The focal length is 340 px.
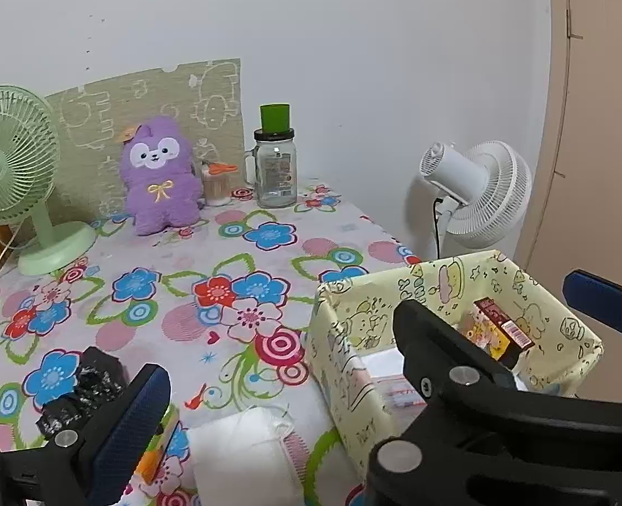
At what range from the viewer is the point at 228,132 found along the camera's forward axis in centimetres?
67.4

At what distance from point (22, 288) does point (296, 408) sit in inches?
19.54

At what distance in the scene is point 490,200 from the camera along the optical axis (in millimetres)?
723

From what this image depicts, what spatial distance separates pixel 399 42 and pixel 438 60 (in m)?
0.137

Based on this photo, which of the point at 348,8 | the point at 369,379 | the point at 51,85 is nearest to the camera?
the point at 369,379

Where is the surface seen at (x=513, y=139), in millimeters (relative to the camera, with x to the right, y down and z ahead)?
(713, -409, 996)

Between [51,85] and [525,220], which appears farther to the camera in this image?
[525,220]

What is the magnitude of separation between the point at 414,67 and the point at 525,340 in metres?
0.750

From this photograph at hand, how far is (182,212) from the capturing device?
56.6cm

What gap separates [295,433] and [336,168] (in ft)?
2.193

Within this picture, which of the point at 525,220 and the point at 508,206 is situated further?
the point at 525,220

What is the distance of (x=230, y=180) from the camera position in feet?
2.346

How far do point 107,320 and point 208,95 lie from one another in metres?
0.482

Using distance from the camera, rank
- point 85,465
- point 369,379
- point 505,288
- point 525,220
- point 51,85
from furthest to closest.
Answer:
point 525,220 > point 51,85 > point 505,288 > point 369,379 > point 85,465

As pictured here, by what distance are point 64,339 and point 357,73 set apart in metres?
0.770

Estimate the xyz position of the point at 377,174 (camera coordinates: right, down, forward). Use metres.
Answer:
(0.175, -0.206, 0.867)

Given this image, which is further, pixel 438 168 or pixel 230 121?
pixel 438 168

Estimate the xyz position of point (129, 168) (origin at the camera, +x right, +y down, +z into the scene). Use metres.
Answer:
(-0.326, -0.158, 0.540)

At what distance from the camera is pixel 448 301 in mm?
308

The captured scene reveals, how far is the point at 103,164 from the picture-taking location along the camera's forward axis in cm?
58.9

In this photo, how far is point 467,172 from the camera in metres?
0.738

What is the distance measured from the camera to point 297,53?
2.106 feet

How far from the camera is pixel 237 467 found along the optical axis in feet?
0.662
